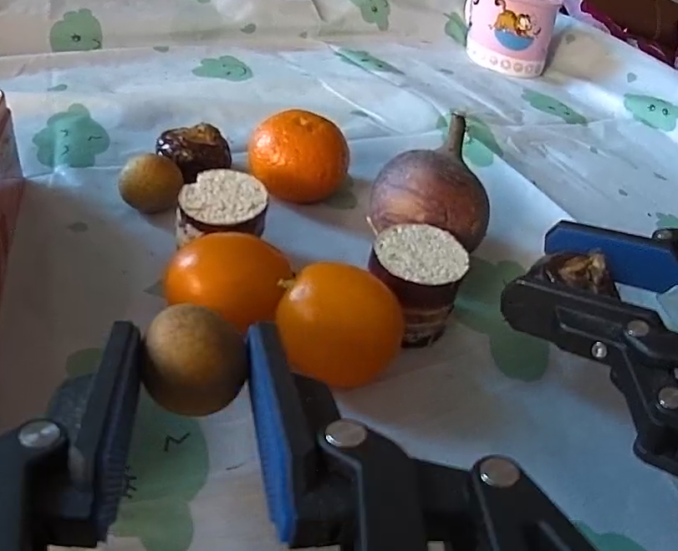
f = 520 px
> What is the depth value of point [453, 438]?
Approx. 0.150 meters
> Need to know if point [516, 101] is further from the camera than point [493, 364]. Answer yes or no.
Yes
> Going by depth from the camera, is point [506, 146] the nearer one relative to point [528, 407]? Answer yes or no.
No
> Would you say point [469, 426] lies more than 0.24 meters from where the camera is? Answer yes or no.
No
> Given 0.091 meters, is point [31, 262] nearer the camera than that? Answer yes or no.
No
> Measure how far point [453, 438] and point [493, 364] are from each other.
Approx. 0.036 meters
> How far would I have to move to get from point [528, 407] to point [516, 101] in a straight line?
Approx. 0.309 meters
